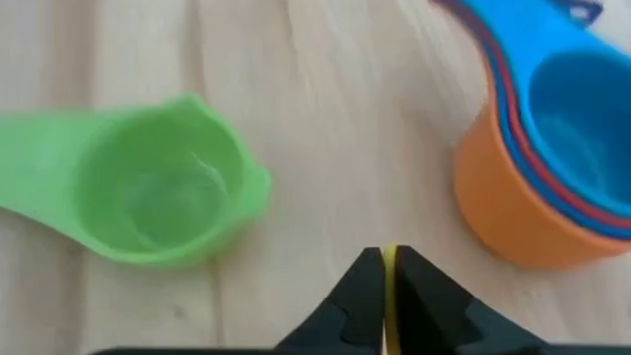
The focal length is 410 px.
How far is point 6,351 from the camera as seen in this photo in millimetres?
139

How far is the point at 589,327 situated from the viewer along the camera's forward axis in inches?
6.52

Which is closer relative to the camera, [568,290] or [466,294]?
[466,294]

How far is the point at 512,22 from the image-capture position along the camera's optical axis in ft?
0.518

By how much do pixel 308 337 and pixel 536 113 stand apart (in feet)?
0.490

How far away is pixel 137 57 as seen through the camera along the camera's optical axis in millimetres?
199

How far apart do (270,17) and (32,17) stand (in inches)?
4.37

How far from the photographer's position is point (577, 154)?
0.168 metres

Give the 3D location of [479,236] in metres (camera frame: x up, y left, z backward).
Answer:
(-0.025, -0.069, -0.167)

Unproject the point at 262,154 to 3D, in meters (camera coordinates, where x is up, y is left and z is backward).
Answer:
(0.010, 0.023, -0.184)

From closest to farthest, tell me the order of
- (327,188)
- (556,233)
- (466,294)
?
(466,294) < (556,233) < (327,188)

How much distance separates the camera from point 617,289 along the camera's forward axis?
175mm

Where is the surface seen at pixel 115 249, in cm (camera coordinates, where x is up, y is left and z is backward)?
(-2.2, 6.2, -13.0)

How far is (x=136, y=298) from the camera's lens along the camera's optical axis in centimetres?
15.1

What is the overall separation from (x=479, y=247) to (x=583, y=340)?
57 mm

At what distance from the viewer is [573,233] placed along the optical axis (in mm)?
127

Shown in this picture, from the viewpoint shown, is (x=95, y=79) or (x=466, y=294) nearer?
(x=466, y=294)

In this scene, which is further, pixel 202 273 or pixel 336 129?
pixel 336 129

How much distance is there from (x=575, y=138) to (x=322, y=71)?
4.77 inches

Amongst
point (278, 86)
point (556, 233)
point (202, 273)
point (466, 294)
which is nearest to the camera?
point (466, 294)

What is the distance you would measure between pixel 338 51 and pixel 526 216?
0.128 meters

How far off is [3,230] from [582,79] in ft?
0.752

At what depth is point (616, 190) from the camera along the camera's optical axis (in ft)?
0.508
